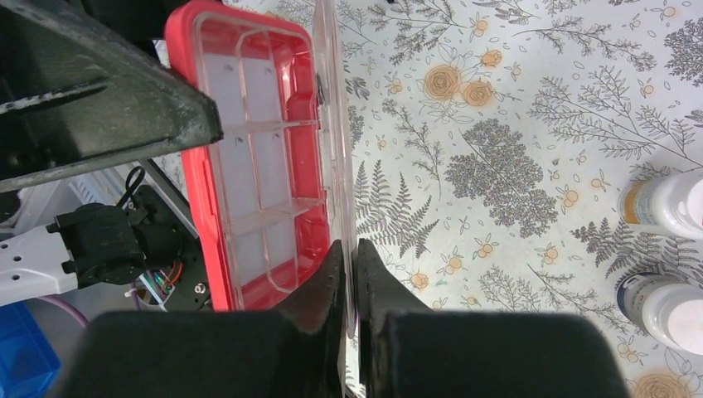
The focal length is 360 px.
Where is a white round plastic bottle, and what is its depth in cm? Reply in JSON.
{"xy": [660, 302], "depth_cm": 26.7}
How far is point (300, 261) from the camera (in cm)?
18.1
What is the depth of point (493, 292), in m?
0.374
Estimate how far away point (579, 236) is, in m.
0.349
